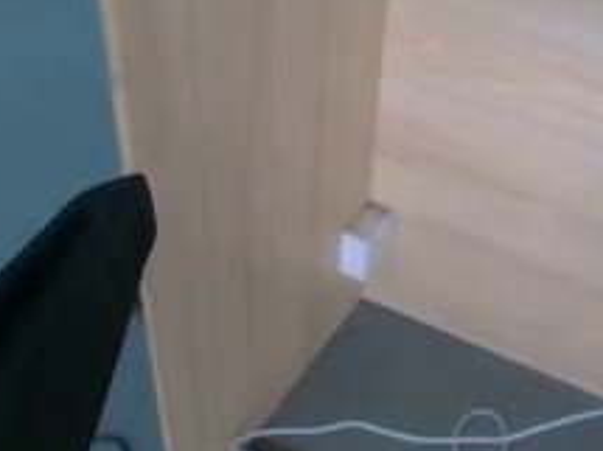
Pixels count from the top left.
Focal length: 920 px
Question: What's the distance between the surface at x=601, y=82 and the surface at x=152, y=26? Answer in meters. Leave out the unit.
Answer: 0.595

Question: Distance between the surface at x=222, y=231 and the surface at x=520, y=71 please
Answer in meters. Leave out the unit.
Answer: 0.429

Question: depth of the surface at x=7, y=124
Answer in meters. Leave out the unit.
Answer: 1.884

Question: what depth is the surface at x=525, y=228 at
Answer in meters. Leave out the unit.
Answer: 1.268

Question: the surface at x=152, y=26 vs the surface at x=332, y=396, which is further away
Answer: surface at x=332, y=396

Question: I'd like the distance from the camera to the surface at x=601, y=82. Answer in meters. Leave out the unit.
Answer: 1.078

Question: What's the z-distance of the surface at x=222, y=231 from the camera? Answer in meters. Leave out the unit.
Answer: 1.000

Question: What is the depth value of the surface at x=520, y=71? Answer in meters. Leave out the unit.
Answer: 1.125

